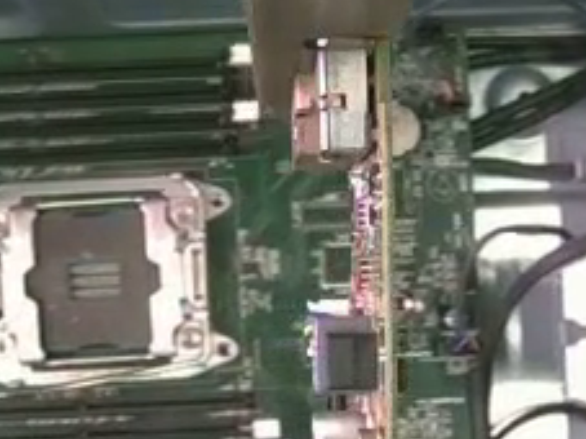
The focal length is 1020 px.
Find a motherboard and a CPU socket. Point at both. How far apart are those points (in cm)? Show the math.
Motherboard: at (11, 349), depth: about 37.8 cm
CPU socket: at (91, 264), depth: about 37.8 cm
Difference across the image: about 4.4 cm
Depth difference = 37.8 - 37.8 = 0.0 cm
Total distance = sqrt(difference across the image^2 + depth difference^2) = sqrt(4.4^2 + 0.0^2) = 4.4 cm
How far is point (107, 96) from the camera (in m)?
0.378
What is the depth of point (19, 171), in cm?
37.9
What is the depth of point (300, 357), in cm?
38.3
